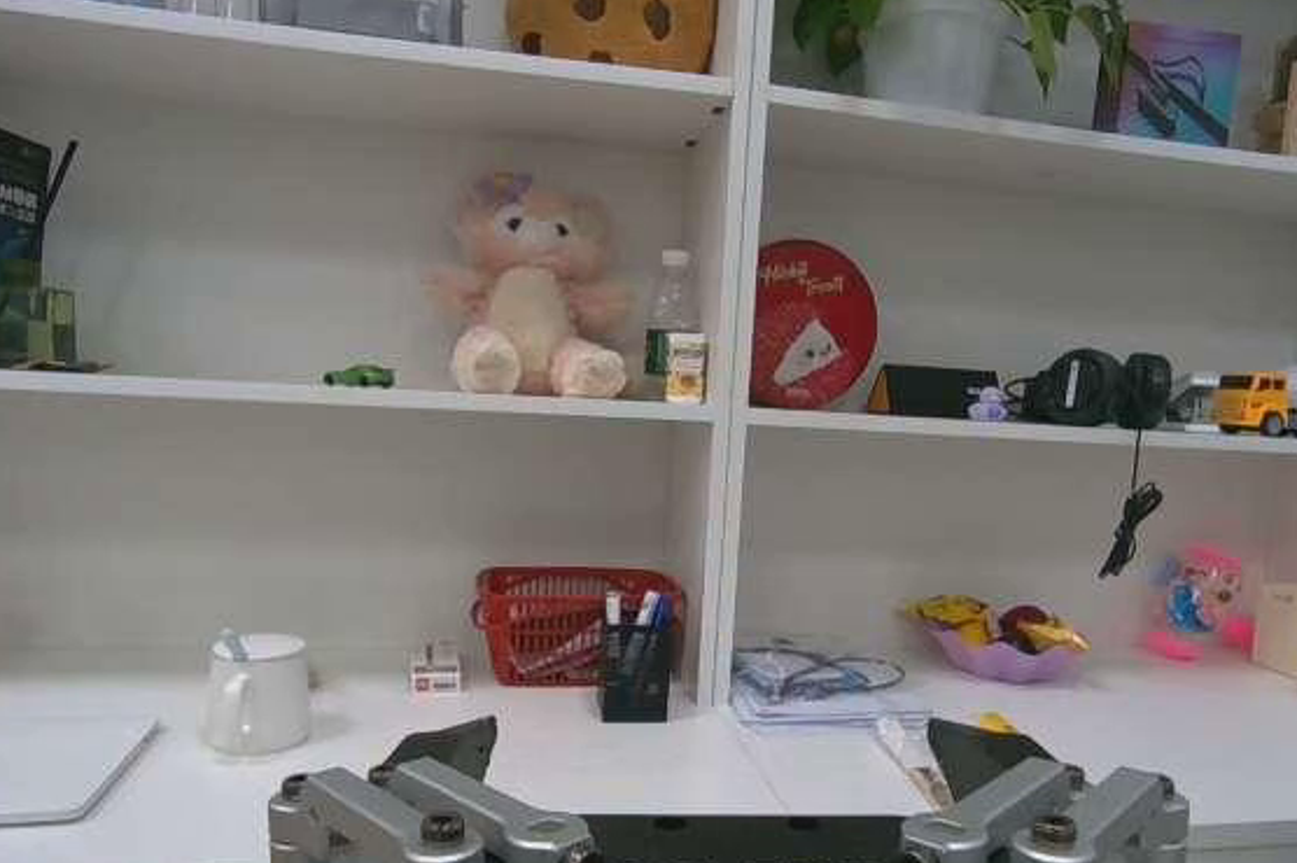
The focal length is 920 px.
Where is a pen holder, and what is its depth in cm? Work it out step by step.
Pixel: (638, 654)
Opposite edges: (636, 628), (636, 721)
Span in the image = 721 - 628 = 93 px
Real span: about 10.1 cm
Distance from the camera = focal length * real span / span in the image = 920 * 10.1 / 93 = 99.9 cm
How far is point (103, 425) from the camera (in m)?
1.105
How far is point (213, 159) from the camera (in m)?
1.085
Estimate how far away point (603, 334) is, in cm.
111.6
